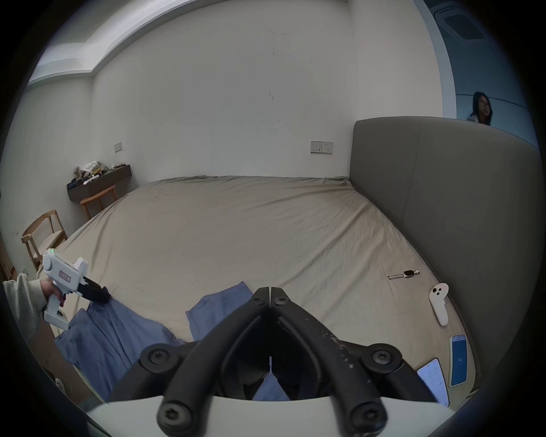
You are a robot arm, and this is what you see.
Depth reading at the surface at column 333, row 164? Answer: I'd say 1208mm.
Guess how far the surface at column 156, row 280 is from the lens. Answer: Maybe 372mm.
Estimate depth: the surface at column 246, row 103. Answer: Depth: 1021mm.
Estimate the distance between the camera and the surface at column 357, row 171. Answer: Its depth is about 1017mm.
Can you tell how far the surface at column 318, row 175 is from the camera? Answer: Around 1264mm.
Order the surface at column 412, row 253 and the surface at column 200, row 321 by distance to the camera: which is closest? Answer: The surface at column 200, row 321 is closer to the camera.
